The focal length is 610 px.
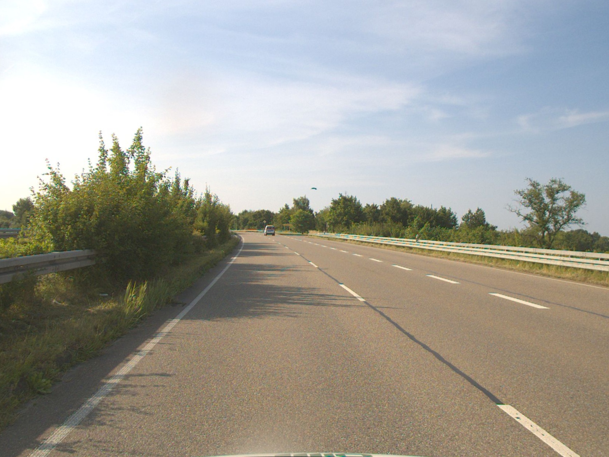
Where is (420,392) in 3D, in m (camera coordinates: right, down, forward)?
(1.11, 1.50, 5.93)

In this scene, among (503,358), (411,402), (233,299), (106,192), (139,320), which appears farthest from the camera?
(233,299)

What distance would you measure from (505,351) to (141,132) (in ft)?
35.9

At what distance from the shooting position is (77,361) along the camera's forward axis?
6825 millimetres

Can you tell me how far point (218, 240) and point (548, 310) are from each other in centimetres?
3429

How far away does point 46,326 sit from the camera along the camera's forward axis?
8062mm

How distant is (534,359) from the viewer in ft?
25.4

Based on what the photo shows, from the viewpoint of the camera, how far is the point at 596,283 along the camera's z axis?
63.5 feet

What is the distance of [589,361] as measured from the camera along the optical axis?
765cm

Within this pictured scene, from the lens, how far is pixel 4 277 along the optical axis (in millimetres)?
7715

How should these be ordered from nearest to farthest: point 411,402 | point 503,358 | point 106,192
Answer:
point 411,402 < point 503,358 < point 106,192

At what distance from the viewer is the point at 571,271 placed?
21.8 metres

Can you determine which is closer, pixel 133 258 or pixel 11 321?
pixel 11 321

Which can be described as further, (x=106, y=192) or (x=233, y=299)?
(x=233, y=299)

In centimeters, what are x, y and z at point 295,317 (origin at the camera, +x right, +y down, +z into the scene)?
(-17, 150, 1097)

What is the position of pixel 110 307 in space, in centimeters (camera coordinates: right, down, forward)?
(-317, 124, 997)

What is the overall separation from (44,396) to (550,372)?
5.35 metres

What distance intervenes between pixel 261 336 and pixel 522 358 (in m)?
3.59

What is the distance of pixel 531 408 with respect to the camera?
551cm

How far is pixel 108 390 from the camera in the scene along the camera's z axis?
584 centimetres

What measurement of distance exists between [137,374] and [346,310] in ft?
20.1

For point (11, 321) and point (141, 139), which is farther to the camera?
point (141, 139)

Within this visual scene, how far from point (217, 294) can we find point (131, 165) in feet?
11.4
